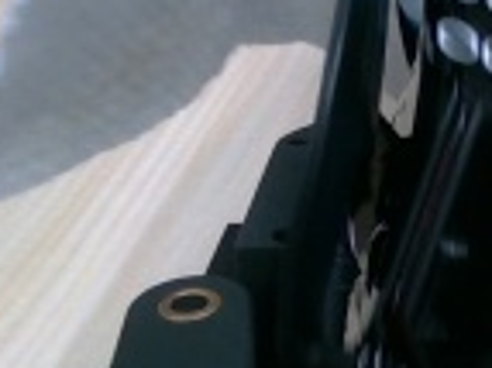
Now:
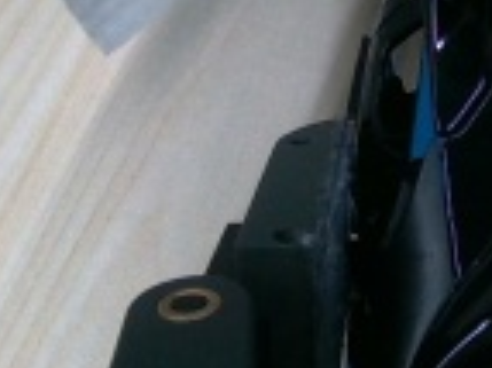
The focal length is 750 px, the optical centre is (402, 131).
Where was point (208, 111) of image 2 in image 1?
out of view
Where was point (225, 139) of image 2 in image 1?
out of view
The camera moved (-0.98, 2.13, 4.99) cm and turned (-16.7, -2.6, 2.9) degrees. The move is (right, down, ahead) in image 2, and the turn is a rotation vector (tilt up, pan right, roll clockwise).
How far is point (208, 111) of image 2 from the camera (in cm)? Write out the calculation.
In image 1: out of view, so can't triangulate
Depth ≈ 15.9 cm
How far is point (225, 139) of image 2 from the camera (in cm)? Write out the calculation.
In image 1: out of view, so can't triangulate
Depth ≈ 15.6 cm
